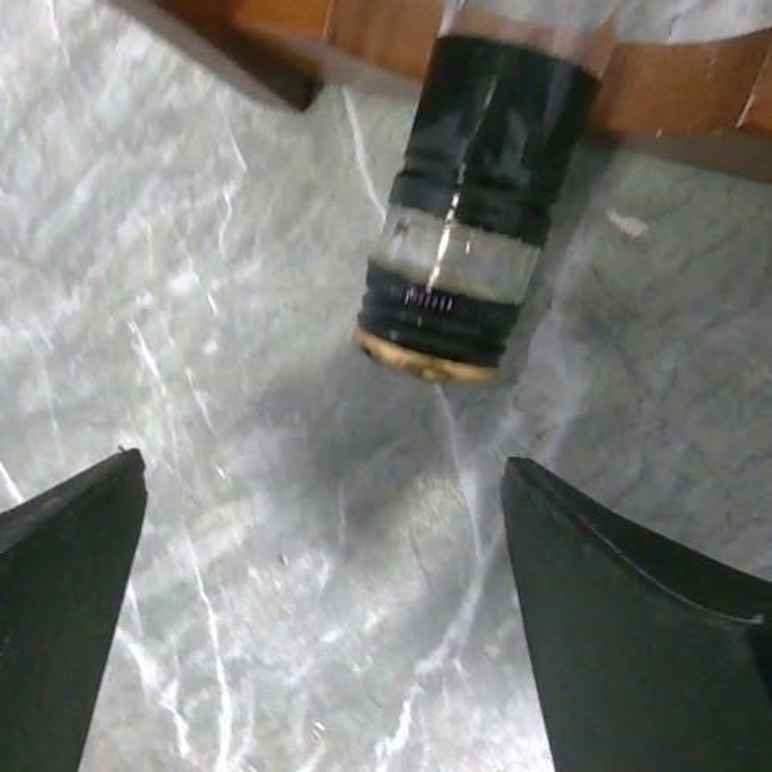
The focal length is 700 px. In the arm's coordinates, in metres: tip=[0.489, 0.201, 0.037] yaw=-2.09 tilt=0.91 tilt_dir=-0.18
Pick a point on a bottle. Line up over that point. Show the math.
Bottle: pixel (521, 49)
Spot straight below the gripper: (362, 456)
Offset right in the picture: about 0.046 m
Offset up in the picture: about 0.073 m
Picture right, in the arm's axes = (cos(yaw), sin(yaw)) = (cos(-2.09), sin(-2.09)) = (-0.496, -0.868)
Picture up, in the arm's axes = (-sin(yaw), cos(yaw)) = (0.868, -0.496)
Move = offset right * picture right + offset up * picture up = 0.046 * (-0.496, -0.868) + 0.073 * (0.868, -0.496) = (0.041, -0.076) m
Target = tip + move = (0.489, 0.201) + (0.041, -0.076) = (0.530, 0.125) m
Distance to move = sqrt(0.041^2 + (-0.076)^2) = 0.086 m
Lined up to begin with (within 0.02 m)? 0.086 >= 0.02, so no
